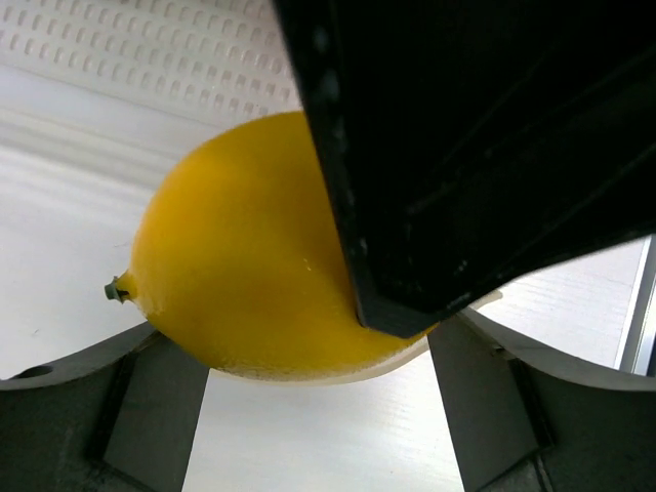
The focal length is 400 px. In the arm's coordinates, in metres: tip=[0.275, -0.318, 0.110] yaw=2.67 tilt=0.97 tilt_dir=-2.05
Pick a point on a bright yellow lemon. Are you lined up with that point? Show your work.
Bright yellow lemon: pixel (238, 274)
Spot straight below the gripper: (324, 301)
Offset right in the picture ~ -0.018 m
Offset up in the picture ~ 0.007 m
Picture right, in the arm's axes = (cos(yaw), sin(yaw)) = (cos(2.67), sin(2.67)) = (-0.891, 0.454)
Picture up, in the arm's axes = (-sin(yaw), cos(yaw)) = (-0.454, -0.891)
Move = offset right * picture right + offset up * picture up = -0.018 * (-0.891, 0.454) + 0.007 * (-0.454, -0.891) = (0.013, -0.014) m
Target = tip + move = (0.275, -0.318) + (0.013, -0.014) = (0.288, -0.332) m
Distance to move = sqrt(0.013**2 + (-0.014)**2) = 0.019 m
Lined up (within 0.02 m)? 0.019 < 0.02, so yes
